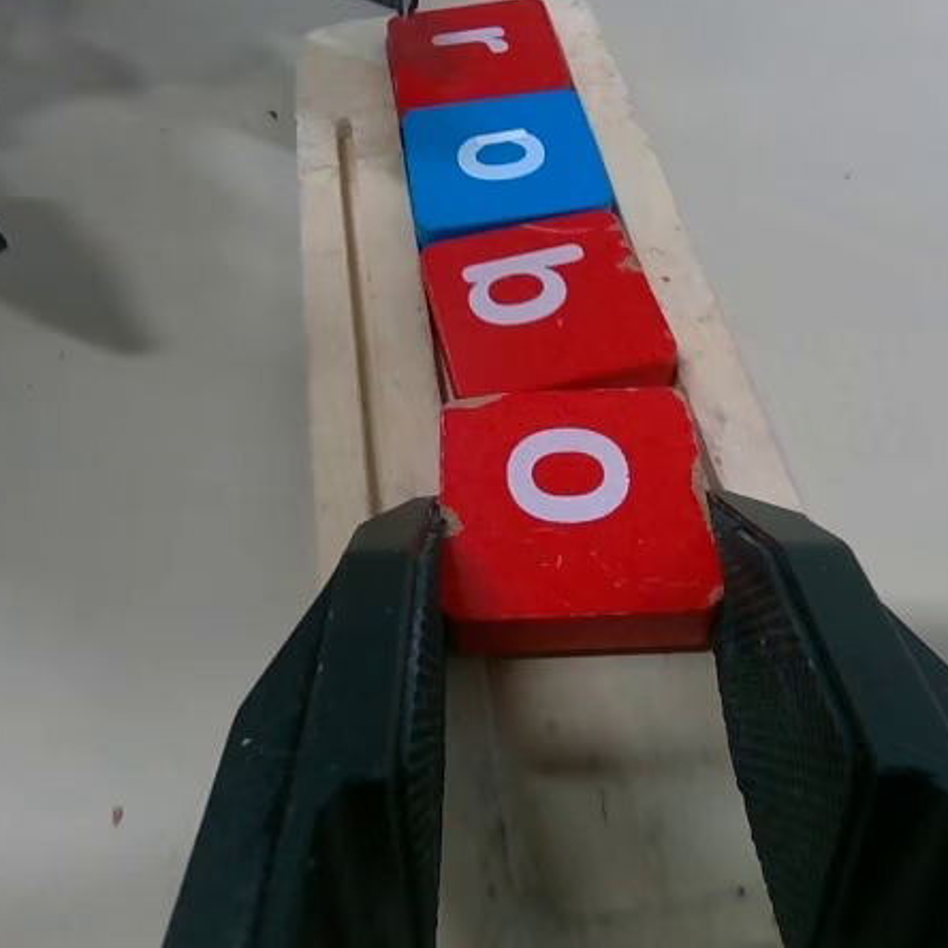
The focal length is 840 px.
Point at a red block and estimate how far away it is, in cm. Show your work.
Pixel: (579, 543)
Edges: (575, 390), (585, 653)
Size in pixels = √((585 - 575)² + (653 - 390)²) = 263 px
True size ≈ 3.1 cm
Distance from the camera = focal length · true size / size in pixels = 840 · 3.1 / 263 = 9.9 cm
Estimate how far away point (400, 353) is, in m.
0.127
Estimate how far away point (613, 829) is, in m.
0.089
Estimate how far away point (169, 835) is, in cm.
9.2
